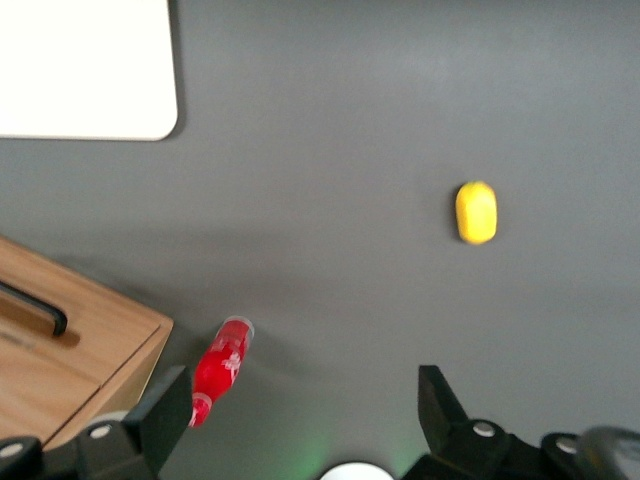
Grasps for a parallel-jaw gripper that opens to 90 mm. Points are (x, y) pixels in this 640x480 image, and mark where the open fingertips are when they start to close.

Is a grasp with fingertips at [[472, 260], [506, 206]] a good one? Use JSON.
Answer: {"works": false, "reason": "slips"}

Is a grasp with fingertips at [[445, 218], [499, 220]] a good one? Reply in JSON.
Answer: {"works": true}

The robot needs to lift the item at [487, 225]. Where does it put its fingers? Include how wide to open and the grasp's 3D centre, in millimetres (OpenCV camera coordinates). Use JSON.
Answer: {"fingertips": [[458, 239], [490, 182]], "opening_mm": 86, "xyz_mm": [201, -39, 516]}

